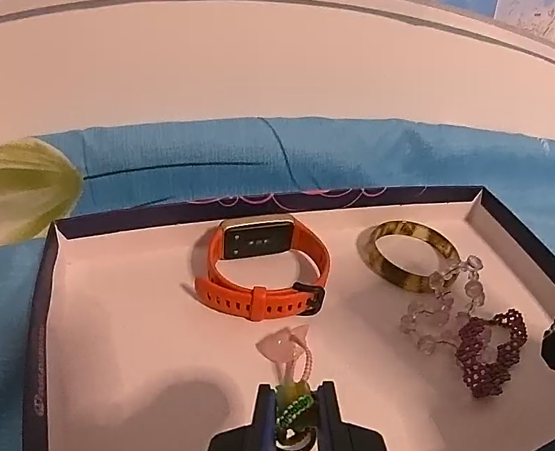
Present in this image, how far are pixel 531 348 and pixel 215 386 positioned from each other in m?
0.180

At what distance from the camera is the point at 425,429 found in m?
0.165

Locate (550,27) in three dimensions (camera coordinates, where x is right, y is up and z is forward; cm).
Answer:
(27.1, 21.5, 33.7)

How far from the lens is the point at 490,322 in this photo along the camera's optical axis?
21.7 centimetres

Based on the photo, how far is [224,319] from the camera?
20.7 centimetres

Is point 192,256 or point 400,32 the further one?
point 400,32

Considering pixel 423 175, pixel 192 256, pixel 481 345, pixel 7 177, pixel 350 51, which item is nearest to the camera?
pixel 481 345

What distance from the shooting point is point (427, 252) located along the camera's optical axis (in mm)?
269

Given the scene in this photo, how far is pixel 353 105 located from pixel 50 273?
0.853 ft

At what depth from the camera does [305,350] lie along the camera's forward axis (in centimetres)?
19.6

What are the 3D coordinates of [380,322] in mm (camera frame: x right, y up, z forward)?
(55, -50, 216)

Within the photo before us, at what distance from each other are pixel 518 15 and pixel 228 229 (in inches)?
13.38

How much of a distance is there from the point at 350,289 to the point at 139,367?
121mm

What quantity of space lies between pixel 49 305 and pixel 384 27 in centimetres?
30.2

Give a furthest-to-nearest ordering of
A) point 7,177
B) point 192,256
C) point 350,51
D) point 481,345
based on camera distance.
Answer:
point 350,51, point 7,177, point 192,256, point 481,345

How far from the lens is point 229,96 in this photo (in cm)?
30.7

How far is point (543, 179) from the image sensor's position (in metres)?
0.408

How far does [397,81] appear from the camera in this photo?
0.339 metres

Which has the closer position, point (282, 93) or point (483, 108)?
point (282, 93)

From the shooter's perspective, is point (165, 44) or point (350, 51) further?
point (350, 51)

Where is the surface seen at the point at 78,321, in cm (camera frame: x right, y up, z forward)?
(-10.0, -4.5, 19.3)

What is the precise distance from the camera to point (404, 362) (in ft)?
0.643

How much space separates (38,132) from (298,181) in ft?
0.657
